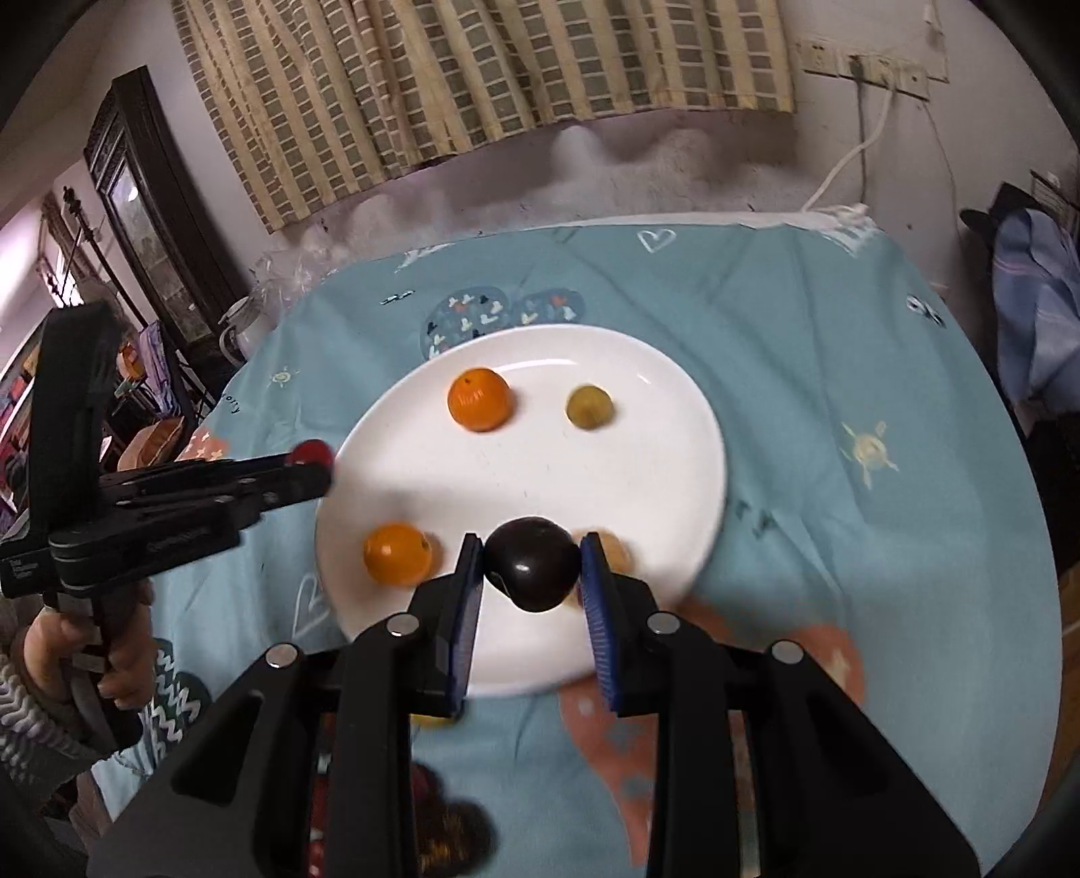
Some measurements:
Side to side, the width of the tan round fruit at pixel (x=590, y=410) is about 3.0 centimetres.
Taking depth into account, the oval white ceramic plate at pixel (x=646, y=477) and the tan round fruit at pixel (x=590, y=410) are 5.5 centimetres apart.
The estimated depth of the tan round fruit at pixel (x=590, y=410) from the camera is 25.7 centimetres.
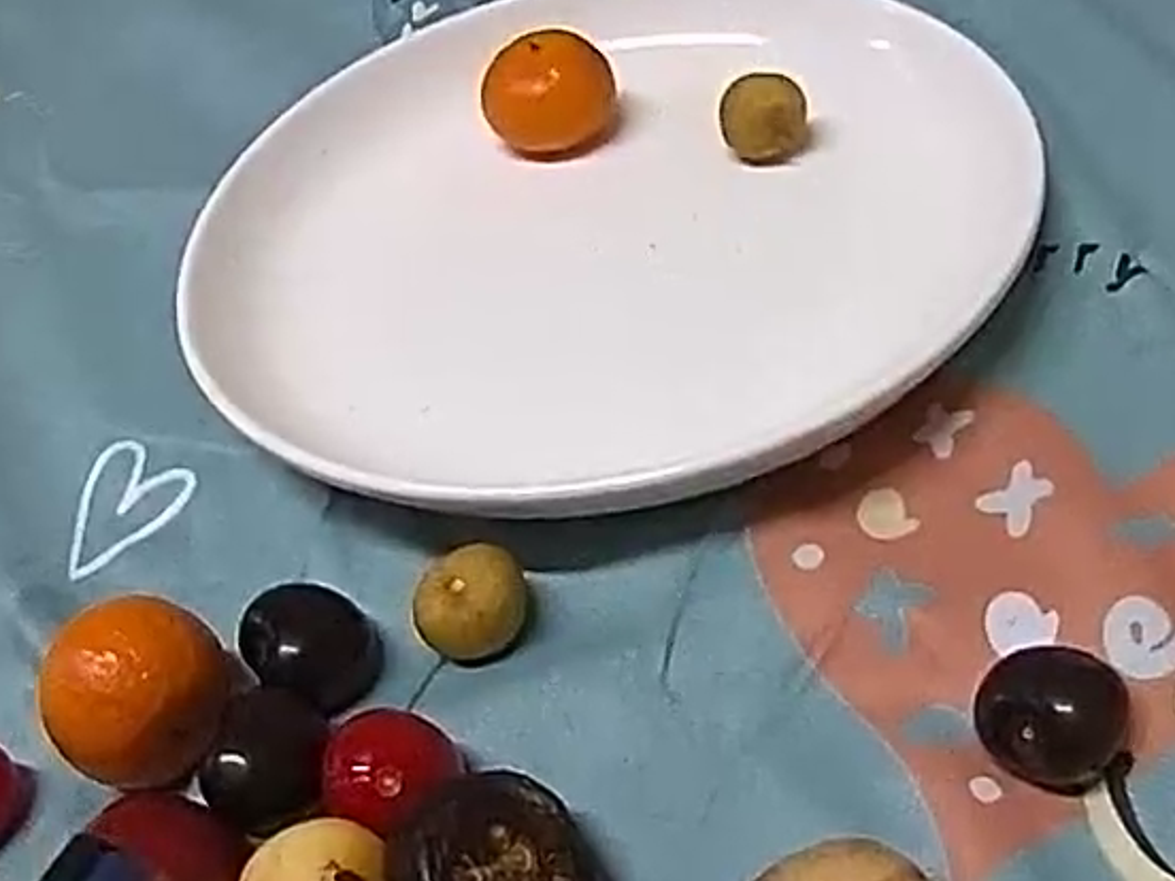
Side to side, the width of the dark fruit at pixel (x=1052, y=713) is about 3.2 centimetres.
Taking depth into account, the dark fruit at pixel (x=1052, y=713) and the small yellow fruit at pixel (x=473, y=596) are 13.0 centimetres apart.
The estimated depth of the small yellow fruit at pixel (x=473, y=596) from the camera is 29.4 centimetres.
